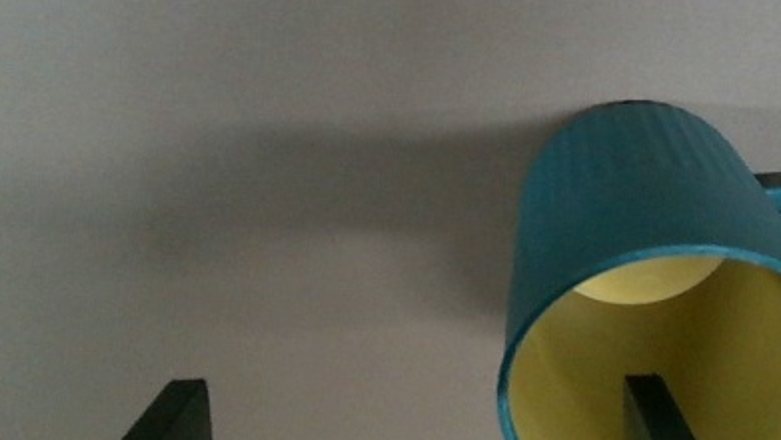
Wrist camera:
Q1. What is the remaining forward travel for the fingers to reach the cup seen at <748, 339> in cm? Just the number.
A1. 5.4

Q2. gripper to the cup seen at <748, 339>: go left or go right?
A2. right

